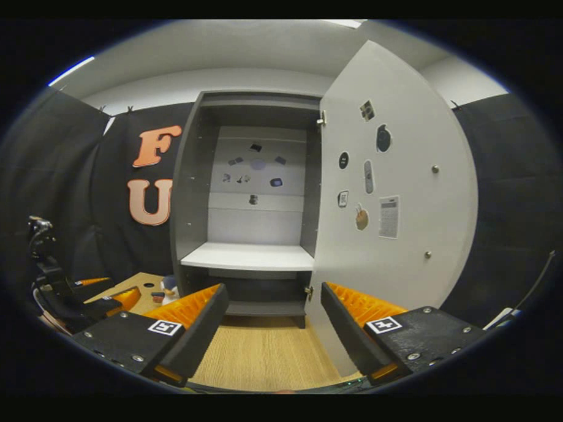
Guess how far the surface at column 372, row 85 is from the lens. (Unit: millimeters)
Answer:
Roughly 186 millimeters.
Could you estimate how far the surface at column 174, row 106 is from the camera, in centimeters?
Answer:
Roughly 72.0 centimeters.
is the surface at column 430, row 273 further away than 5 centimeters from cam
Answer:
Yes.
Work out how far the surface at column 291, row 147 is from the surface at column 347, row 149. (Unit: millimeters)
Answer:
Roughly 371 millimeters.
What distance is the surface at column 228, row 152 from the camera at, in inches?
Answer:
Roughly 23.8 inches.
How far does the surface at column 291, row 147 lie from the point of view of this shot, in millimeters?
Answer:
Roughly 626 millimeters.
